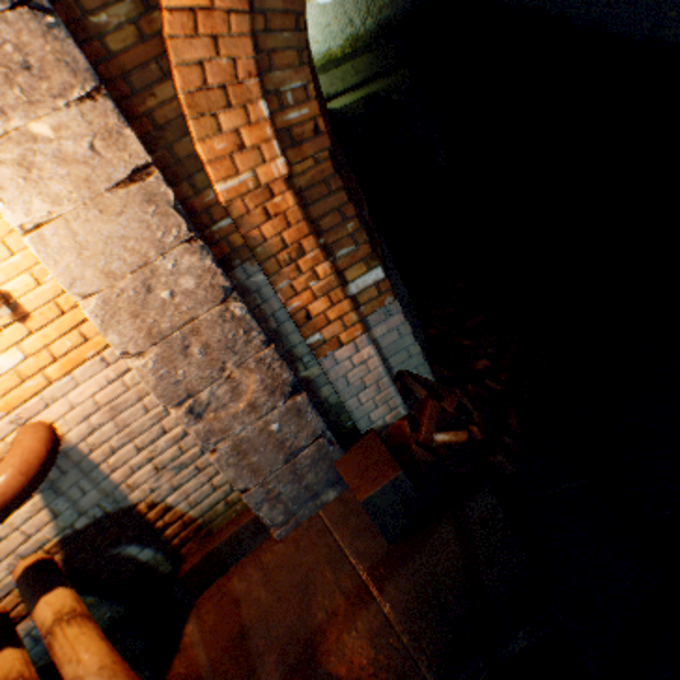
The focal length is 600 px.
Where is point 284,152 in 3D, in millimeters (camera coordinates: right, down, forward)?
(-289, -1020, 3219)

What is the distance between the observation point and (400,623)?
3570 mm

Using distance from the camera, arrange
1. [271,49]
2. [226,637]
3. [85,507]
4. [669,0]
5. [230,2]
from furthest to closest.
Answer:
1. [669,0]
2. [226,637]
3. [85,507]
4. [271,49]
5. [230,2]

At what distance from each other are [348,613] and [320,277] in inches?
80.6

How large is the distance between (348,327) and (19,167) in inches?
74.5

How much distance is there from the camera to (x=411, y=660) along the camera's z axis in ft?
11.1

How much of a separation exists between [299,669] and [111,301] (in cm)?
236

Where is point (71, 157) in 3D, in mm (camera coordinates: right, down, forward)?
(-1183, -816, 2720)

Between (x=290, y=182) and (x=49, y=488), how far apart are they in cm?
212

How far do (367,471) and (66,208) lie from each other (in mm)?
2242

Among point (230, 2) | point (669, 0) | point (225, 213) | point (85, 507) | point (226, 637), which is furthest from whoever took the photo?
point (669, 0)

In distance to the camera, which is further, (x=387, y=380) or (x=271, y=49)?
(x=387, y=380)

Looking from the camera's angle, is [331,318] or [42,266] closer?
[42,266]

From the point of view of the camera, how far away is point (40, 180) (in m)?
2.71

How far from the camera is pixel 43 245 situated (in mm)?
2813

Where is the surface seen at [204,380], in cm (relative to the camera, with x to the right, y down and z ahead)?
(-74, 22, 339)

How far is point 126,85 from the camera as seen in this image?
285 cm

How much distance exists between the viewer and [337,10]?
1631 centimetres

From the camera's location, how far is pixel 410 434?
13.6ft

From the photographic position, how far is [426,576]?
369cm

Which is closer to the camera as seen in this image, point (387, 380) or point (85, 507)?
point (85, 507)

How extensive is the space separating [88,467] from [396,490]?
1772 mm

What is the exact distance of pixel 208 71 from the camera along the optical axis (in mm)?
2810
